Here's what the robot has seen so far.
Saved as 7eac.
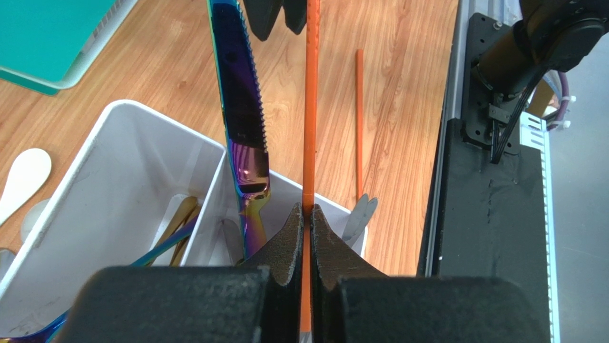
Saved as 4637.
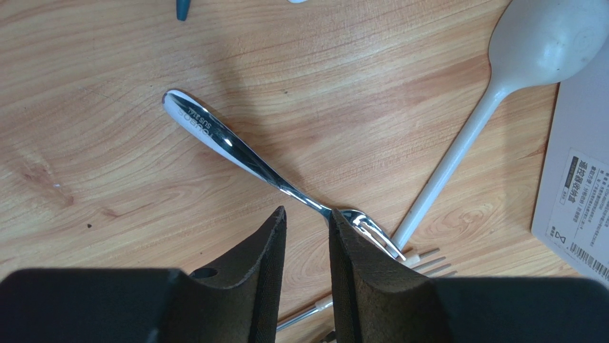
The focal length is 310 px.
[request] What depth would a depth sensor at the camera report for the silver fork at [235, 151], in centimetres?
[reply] about 15.1 cm
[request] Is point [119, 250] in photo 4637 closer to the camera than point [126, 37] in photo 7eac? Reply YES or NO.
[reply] YES
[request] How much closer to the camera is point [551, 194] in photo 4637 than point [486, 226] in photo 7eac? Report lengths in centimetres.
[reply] 11.2 cm
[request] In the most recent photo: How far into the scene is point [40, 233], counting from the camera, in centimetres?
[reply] about 16.1 cm
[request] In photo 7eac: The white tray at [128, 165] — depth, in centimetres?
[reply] about 15.6 cm
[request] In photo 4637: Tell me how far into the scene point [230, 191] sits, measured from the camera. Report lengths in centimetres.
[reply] about 16.9 cm
